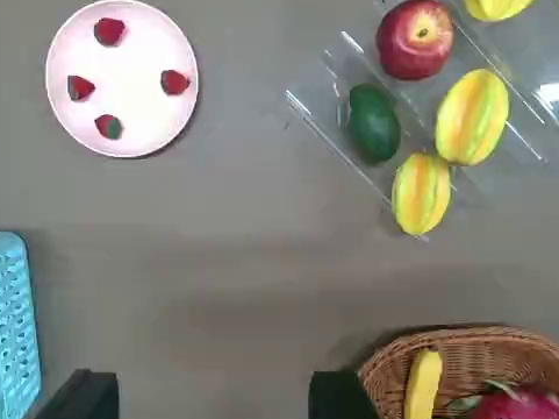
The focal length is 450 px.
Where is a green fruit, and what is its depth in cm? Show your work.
Location: (373, 121)
Opposite edges: (356, 86), (387, 160)
Apparent size = √((387 − 356)² + (160 − 86)²) = 80 px
Actual size ≈ 9.8 cm
Distance from the camera = focal length × actual size / apparent size = 450 × 9.8 / 80 = 55.1 cm
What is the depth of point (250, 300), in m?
0.661
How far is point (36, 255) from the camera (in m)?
0.644
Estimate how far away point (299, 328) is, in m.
0.671
